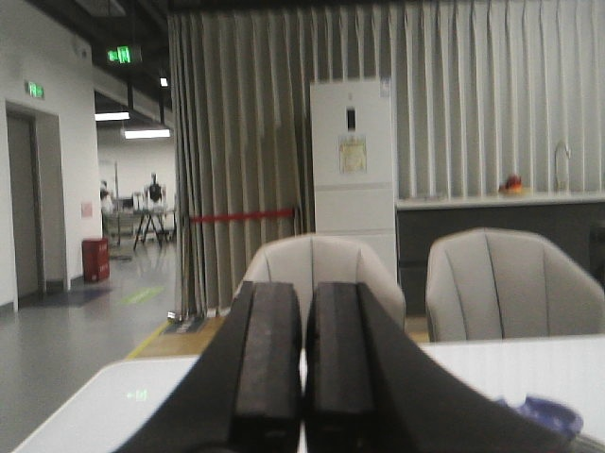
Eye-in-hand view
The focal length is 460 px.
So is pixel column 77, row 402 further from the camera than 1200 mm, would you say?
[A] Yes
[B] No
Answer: [B]
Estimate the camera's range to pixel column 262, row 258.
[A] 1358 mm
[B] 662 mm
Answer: [A]
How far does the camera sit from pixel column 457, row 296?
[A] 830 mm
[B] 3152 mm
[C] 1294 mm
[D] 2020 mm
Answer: [C]
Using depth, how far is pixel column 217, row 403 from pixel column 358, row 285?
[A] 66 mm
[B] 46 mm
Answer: [B]
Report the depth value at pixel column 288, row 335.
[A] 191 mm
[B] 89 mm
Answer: [B]
